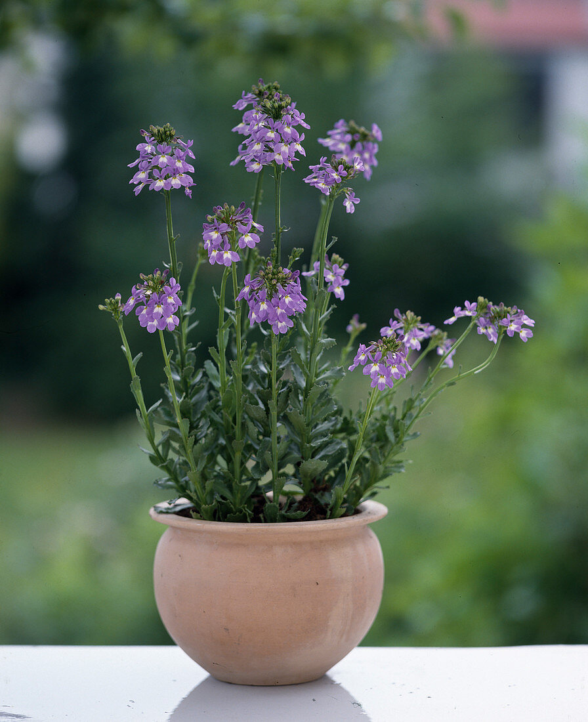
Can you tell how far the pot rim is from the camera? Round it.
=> Somewhere near 34 inches.
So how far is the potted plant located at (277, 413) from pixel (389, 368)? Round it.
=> They're about 4 inches apart.
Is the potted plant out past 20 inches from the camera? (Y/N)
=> Y
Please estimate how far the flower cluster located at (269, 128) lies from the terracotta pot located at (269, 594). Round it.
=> I'd say 13 inches.
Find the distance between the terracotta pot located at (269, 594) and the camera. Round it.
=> About 34 inches from the camera.
